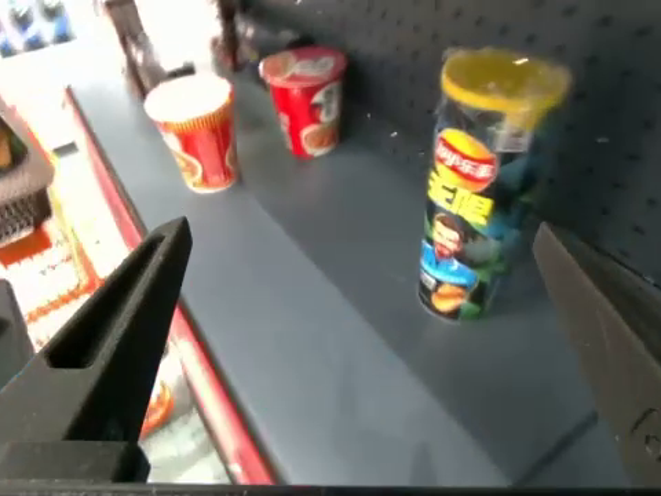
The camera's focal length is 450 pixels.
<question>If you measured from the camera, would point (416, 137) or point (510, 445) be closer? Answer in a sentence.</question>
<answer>That's point (510, 445).</answer>
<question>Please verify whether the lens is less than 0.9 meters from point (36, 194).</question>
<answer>Yes.</answer>
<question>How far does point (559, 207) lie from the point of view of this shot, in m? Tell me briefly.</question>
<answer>0.378 meters.</answer>
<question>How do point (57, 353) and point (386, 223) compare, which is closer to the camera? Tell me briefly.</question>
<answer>point (57, 353)</answer>
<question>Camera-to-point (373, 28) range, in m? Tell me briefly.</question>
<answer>Estimated at 0.493 meters.</answer>
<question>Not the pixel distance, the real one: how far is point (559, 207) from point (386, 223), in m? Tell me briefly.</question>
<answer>Best guess: 0.172 meters.</answer>
